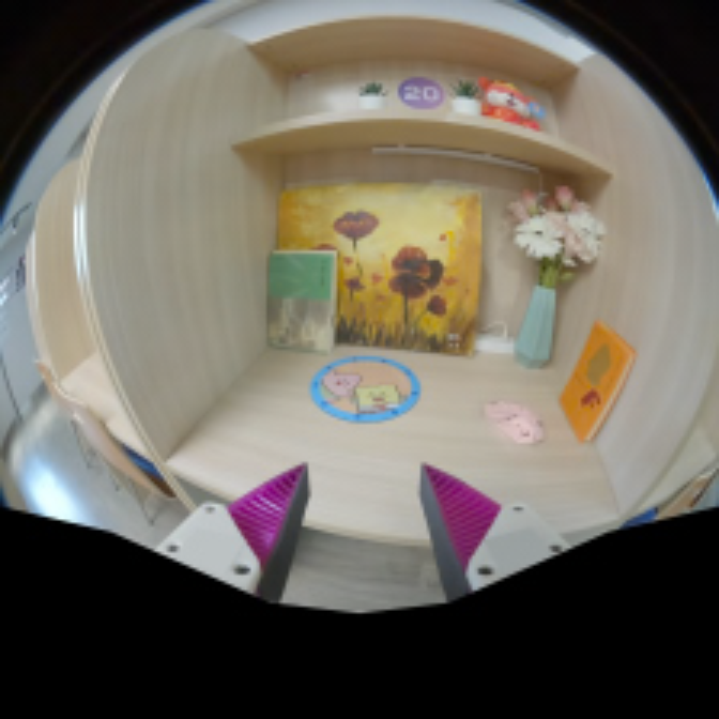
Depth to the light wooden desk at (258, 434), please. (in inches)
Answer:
Roughly 17in
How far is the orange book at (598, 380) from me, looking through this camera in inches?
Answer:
Roughly 14in
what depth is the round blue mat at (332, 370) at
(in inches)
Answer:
Roughly 24in
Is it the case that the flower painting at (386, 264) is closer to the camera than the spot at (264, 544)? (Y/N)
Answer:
N
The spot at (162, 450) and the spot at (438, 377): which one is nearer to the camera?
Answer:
The spot at (162, 450)
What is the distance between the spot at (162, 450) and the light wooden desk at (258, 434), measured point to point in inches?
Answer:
Roughly 7in
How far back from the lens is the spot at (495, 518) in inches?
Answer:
Roughly 3in
